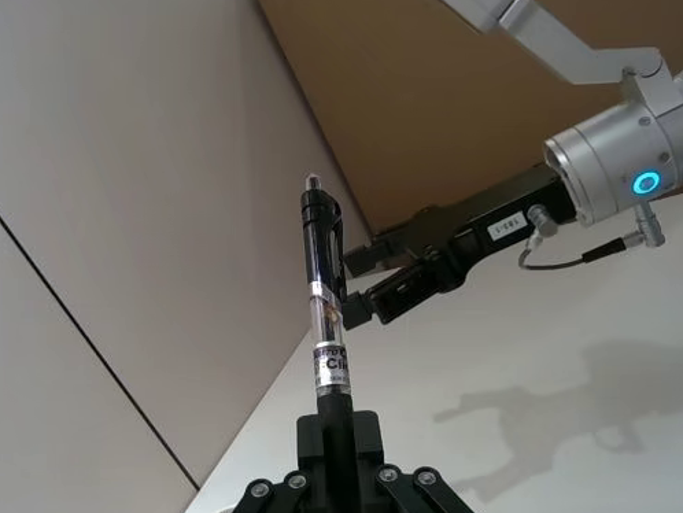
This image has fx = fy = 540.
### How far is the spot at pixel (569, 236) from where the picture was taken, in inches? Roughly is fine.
Roughly 29 in from the viewpoint.

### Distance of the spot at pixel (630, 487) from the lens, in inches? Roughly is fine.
15 in, roughly.

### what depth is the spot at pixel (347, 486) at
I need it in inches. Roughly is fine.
6 in, roughly.

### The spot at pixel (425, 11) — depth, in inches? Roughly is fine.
It's 28 in away.

